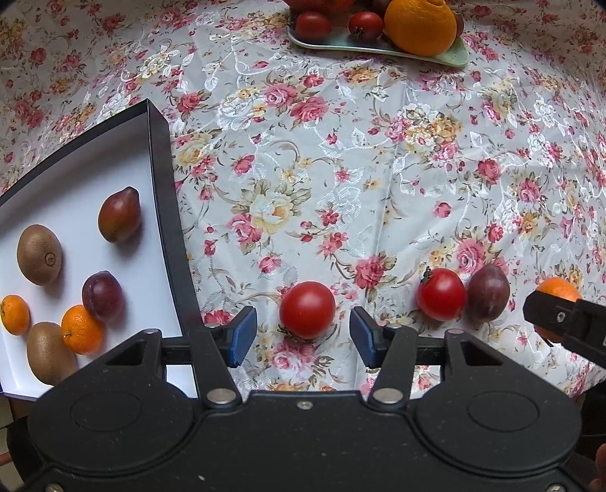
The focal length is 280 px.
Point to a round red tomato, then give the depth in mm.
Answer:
[308, 309], 161 mm

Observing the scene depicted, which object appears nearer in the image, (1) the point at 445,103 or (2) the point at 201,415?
(2) the point at 201,415

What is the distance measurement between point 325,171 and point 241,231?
0.073 metres

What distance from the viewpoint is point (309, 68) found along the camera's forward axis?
0.693ft

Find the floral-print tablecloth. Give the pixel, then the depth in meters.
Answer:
(341, 170), 0.198 meters

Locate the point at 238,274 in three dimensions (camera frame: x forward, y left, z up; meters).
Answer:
(0.189, 0.046, -0.019)

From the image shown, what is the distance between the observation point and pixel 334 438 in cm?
4.8

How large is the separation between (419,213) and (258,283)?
0.124m

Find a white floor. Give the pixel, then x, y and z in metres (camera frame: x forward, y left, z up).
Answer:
(146, 265), at (0.188, 0.120, -0.014)

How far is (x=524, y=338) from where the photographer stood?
17.4 centimetres

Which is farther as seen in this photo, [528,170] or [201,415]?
[528,170]

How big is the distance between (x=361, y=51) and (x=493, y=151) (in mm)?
147

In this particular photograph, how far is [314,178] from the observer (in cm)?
19.7

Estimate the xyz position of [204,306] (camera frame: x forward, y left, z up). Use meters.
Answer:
(0.187, 0.071, -0.042)

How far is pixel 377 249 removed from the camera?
0.189 metres

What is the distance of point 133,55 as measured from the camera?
0.227 meters

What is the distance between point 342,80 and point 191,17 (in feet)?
0.697

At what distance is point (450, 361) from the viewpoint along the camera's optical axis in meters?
0.070

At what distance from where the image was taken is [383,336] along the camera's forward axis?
0.334ft

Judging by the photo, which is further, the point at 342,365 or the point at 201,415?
the point at 342,365
